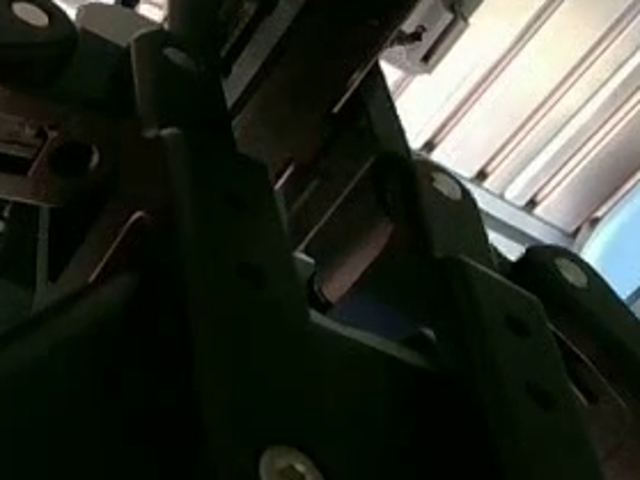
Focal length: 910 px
The z-distance from the camera to point (588, 288) is thirteen centimetres.
From where the picture was taken, point (448, 79) is about fifty-two centimetres away.
The z-distance from the camera to point (466, 115) is fifty-four centimetres.
The distance from the camera to point (58, 471) is seven centimetres.
In camera coordinates, point (510, 240) has a depth of sixty centimetres.
From the lens, point (420, 235) is about twelve centimetres away.
From the lens, point (21, 400) is about seven centimetres away.
